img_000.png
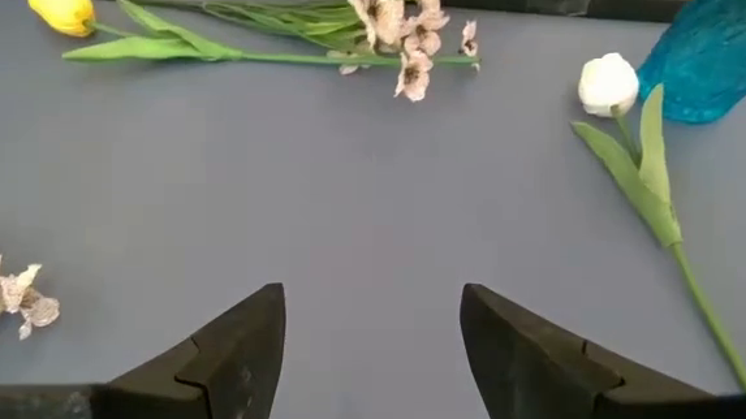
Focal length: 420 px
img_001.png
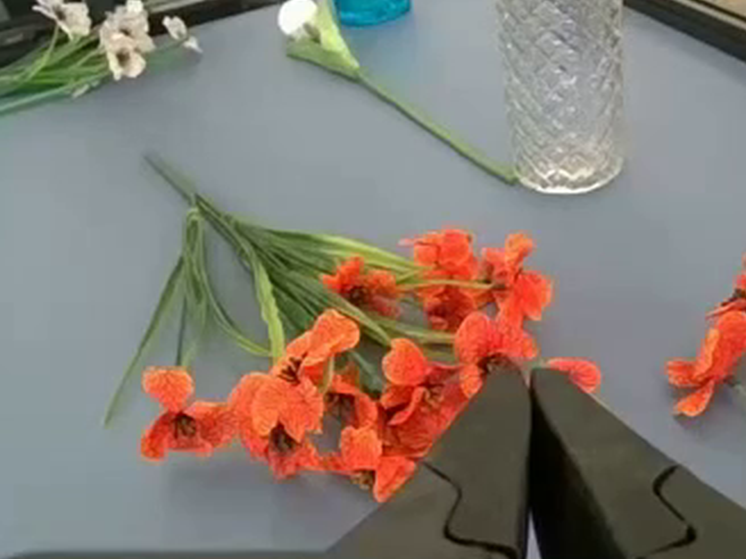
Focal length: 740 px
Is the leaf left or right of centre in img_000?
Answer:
right
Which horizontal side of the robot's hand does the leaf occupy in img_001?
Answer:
left
